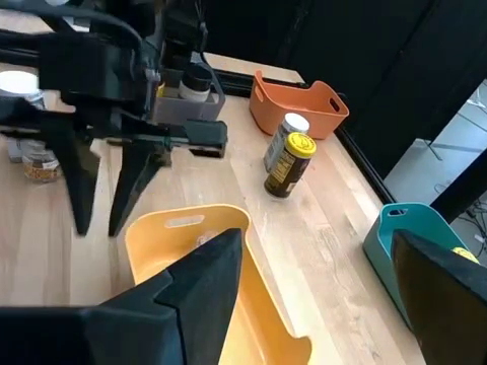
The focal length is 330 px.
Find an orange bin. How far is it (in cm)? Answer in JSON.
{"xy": [315, 101], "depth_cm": 79.7}
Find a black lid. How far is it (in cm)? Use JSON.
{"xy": [197, 77], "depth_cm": 51.2}
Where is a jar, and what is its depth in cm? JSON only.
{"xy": [42, 167], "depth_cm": 39.1}
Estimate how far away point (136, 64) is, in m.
0.222
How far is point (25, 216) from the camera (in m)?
0.371
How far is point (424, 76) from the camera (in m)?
1.721
